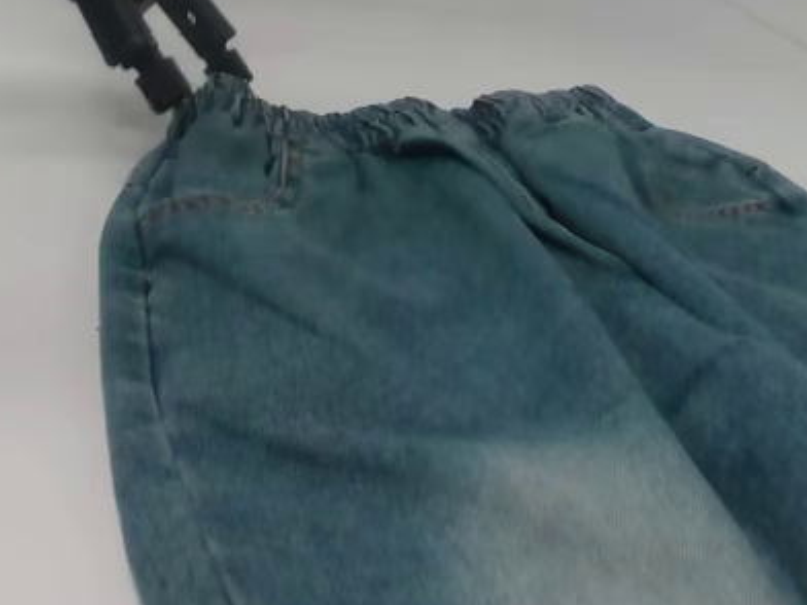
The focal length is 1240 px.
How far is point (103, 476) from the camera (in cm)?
37.1
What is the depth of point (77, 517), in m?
0.350
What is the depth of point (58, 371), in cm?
41.8
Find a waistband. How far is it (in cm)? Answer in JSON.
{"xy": [375, 126], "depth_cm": 58.6}
